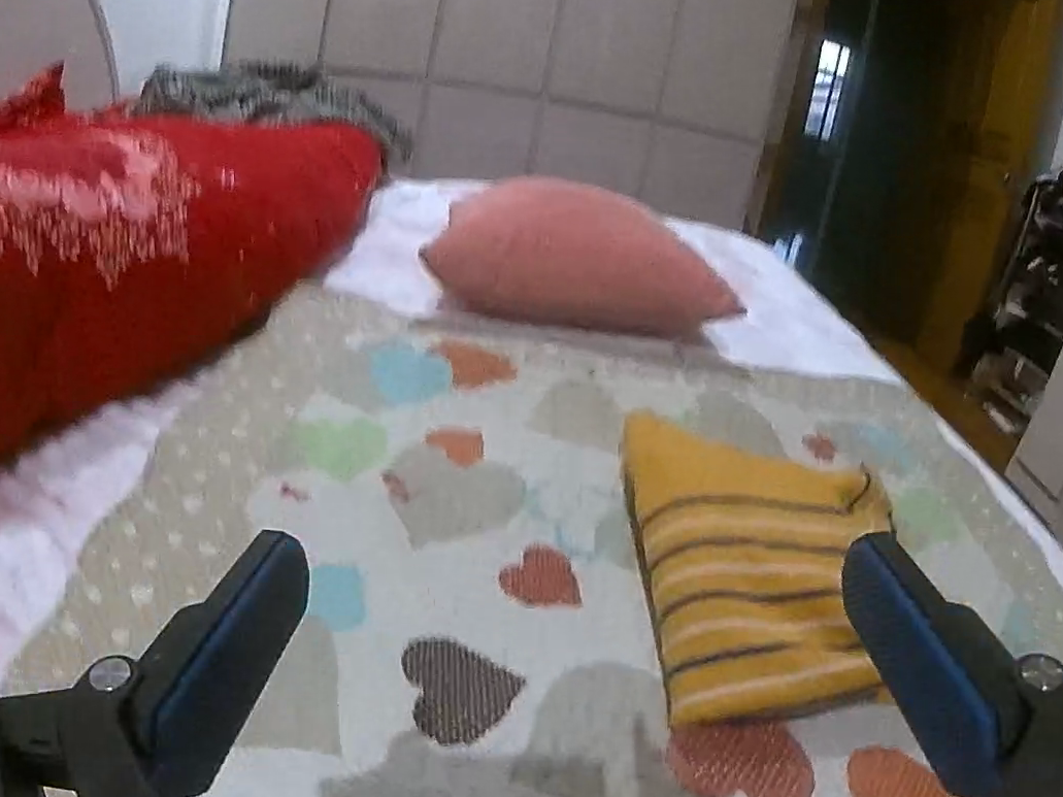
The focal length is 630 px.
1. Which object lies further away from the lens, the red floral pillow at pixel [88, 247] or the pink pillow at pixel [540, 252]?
The pink pillow.
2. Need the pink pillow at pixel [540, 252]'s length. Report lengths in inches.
14 in.
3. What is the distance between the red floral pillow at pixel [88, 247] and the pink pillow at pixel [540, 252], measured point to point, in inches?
20 in.
